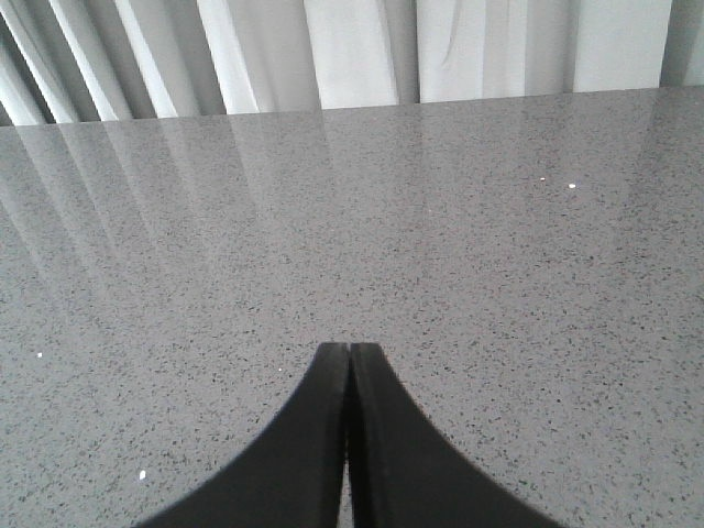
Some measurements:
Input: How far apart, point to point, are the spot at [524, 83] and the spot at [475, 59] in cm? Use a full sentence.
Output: As the crow flies, the spot at [524, 83] to the spot at [475, 59] is 6.7 centimetres.
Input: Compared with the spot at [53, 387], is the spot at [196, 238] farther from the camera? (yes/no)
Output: Yes.
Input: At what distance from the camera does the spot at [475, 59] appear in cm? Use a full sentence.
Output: The depth of the spot at [475, 59] is 65.3 centimetres.
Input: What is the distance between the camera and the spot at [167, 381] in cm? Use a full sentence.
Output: The camera depth at the spot at [167, 381] is 38.1 centimetres.
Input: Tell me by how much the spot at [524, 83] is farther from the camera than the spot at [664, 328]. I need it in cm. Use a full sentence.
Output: The depth gap between the spot at [664, 328] and the farther spot at [524, 83] is 30.6 centimetres.
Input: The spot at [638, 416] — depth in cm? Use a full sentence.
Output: The spot at [638, 416] is at a depth of 31.1 centimetres.
